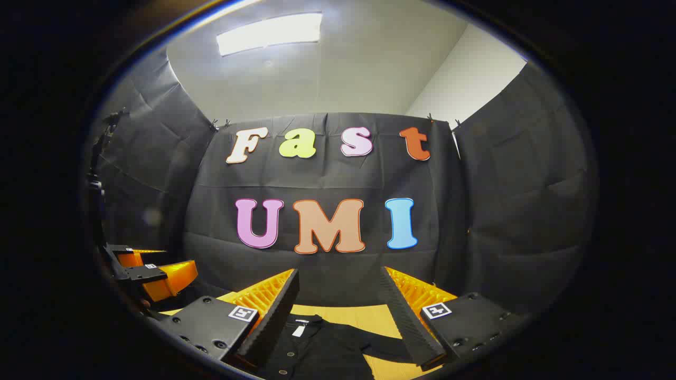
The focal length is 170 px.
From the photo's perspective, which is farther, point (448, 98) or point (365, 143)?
point (448, 98)

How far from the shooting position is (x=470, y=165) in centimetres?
94.0

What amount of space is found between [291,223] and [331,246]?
243 mm

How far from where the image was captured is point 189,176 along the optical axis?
882mm

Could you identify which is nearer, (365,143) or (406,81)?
(365,143)

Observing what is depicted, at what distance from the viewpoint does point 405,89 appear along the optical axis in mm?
1778

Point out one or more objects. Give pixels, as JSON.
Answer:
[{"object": "dark stand", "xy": [93, 181]}]

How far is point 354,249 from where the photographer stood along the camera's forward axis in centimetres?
82.0

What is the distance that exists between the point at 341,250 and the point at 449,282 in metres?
0.696

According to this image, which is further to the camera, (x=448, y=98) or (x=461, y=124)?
(x=448, y=98)

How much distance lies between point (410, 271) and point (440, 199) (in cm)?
50.0

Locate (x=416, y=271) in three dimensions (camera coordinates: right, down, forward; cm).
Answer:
(43.4, 38.5, 78.5)

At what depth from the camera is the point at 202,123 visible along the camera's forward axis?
89.9 cm

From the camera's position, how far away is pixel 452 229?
0.850 m

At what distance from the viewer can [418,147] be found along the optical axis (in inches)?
39.81

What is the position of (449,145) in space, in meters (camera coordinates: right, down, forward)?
(0.851, -0.514, 1.016)

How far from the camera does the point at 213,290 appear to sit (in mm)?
735

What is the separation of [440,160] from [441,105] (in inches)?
45.43
